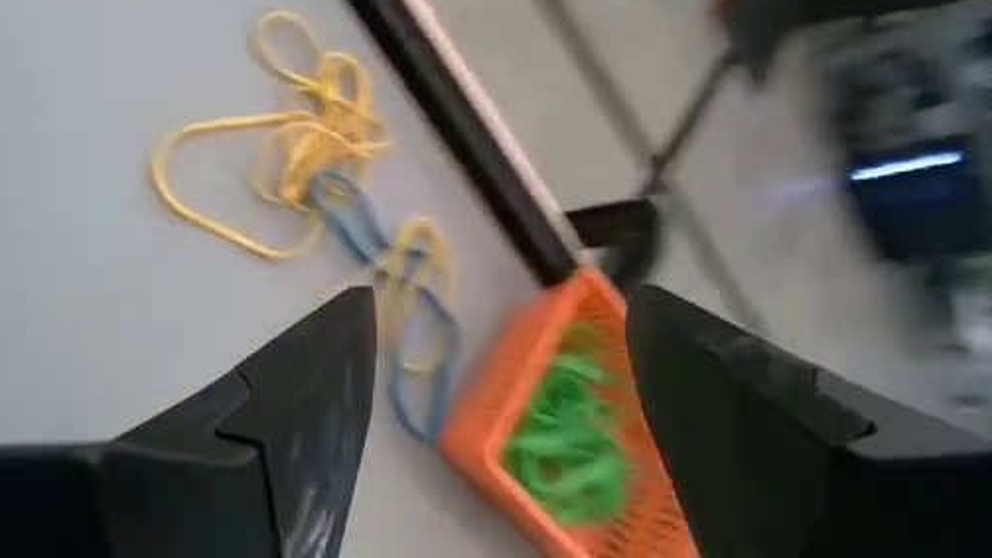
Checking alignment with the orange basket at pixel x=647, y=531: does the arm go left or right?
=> right
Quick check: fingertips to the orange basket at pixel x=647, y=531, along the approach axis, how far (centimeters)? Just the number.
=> 17
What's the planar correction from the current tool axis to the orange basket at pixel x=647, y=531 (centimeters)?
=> right by 10, down by 23
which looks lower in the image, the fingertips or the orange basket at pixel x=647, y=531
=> the orange basket at pixel x=647, y=531
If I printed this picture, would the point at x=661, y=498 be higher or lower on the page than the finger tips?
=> lower
